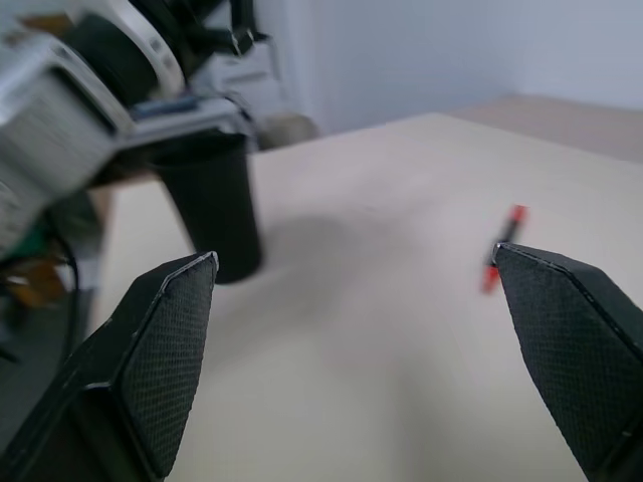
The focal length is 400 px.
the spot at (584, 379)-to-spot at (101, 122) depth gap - 5.4 in
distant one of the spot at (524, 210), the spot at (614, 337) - the spot at (524, 210)
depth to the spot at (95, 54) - 7.8 in
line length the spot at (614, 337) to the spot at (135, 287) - 3.1 in
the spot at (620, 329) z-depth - 2.4 in
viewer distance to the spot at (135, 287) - 2.8 in
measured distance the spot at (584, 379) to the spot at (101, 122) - 8.9 in
